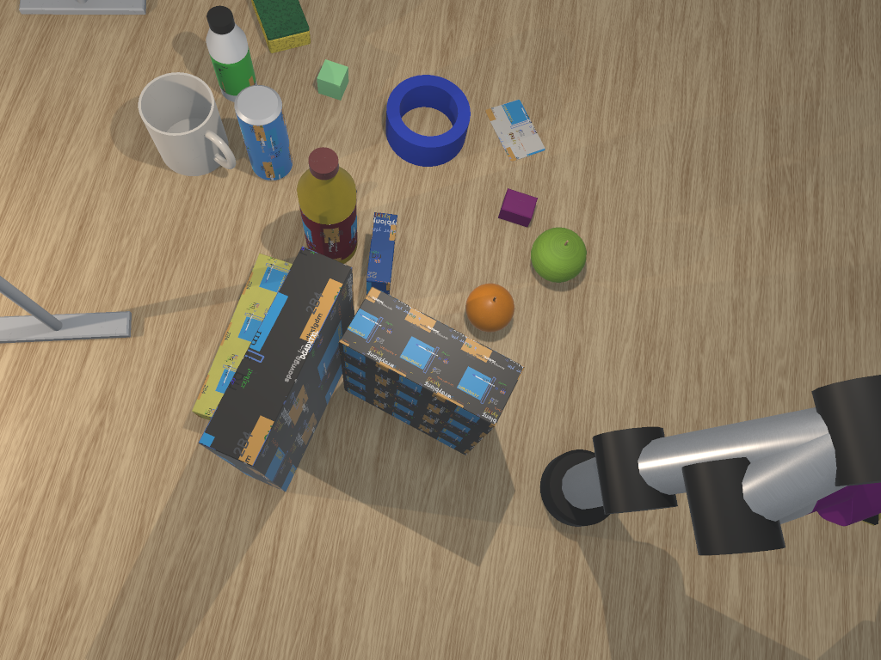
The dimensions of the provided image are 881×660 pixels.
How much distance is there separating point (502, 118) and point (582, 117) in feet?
0.38

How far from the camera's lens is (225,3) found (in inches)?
39.49

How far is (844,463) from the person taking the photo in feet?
1.66

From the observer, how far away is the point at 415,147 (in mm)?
917

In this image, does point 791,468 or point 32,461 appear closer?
point 791,468

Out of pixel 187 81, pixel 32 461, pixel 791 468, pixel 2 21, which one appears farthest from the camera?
pixel 2 21

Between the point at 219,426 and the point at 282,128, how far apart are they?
406 millimetres

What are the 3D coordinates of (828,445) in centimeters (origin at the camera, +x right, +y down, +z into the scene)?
(27.9, 8.3, 51.6)

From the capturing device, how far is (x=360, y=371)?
0.73m

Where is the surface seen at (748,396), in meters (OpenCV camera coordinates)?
(0.389, 0.084, 0.906)

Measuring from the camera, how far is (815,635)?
2.713 ft

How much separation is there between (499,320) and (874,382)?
16.81 inches

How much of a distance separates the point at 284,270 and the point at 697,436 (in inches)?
19.74

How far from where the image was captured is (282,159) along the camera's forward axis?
2.921 feet

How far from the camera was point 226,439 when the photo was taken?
58.2 cm

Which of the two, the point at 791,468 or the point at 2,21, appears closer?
the point at 791,468

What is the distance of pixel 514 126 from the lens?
989 millimetres
